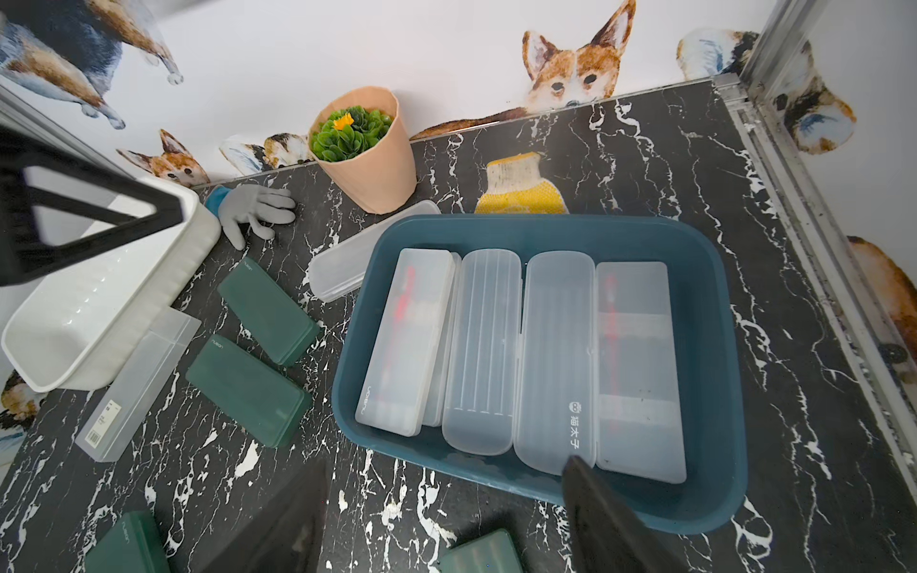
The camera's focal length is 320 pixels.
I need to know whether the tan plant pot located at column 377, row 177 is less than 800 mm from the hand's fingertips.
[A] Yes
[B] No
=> A
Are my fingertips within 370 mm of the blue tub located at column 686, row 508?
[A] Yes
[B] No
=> A
